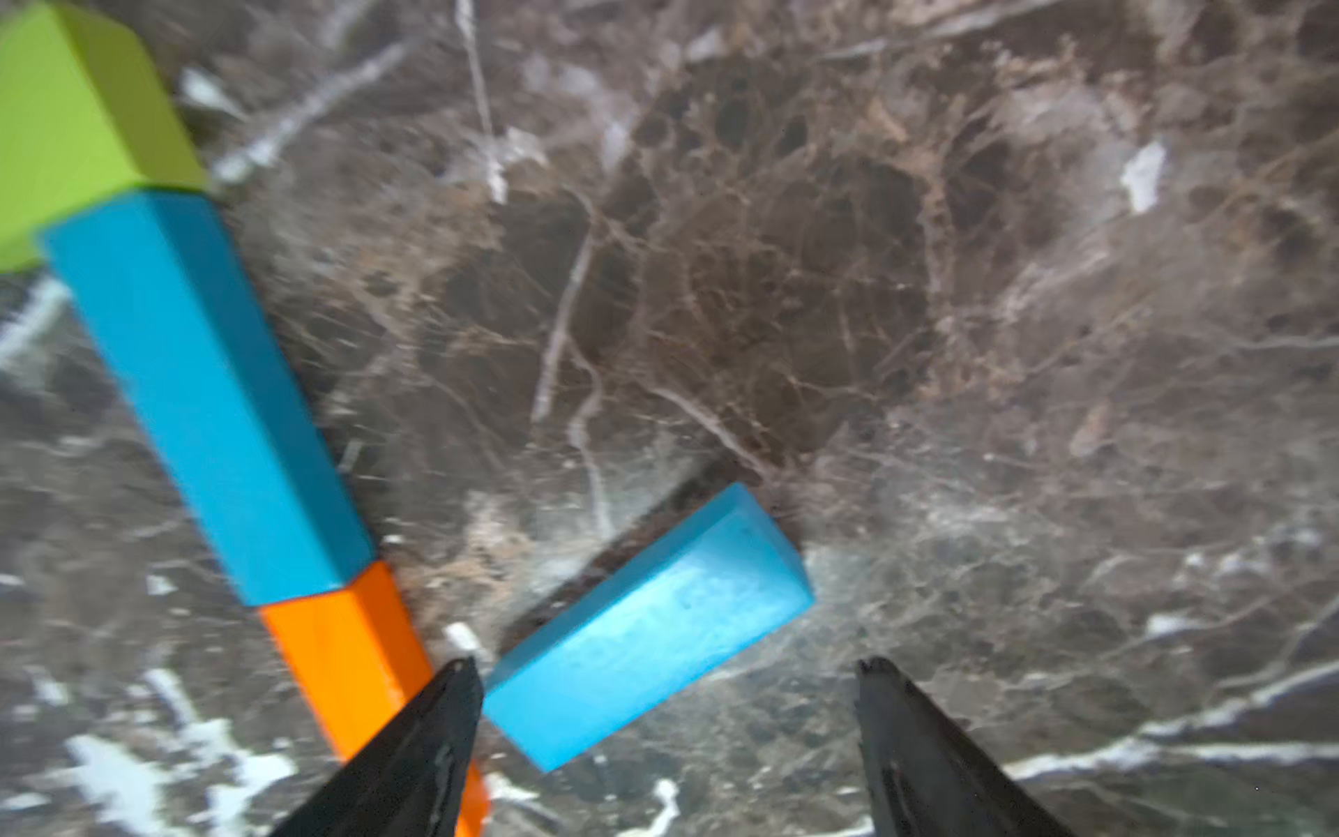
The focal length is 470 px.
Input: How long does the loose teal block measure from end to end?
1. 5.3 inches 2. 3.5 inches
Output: 2
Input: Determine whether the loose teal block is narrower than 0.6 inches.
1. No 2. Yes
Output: 1
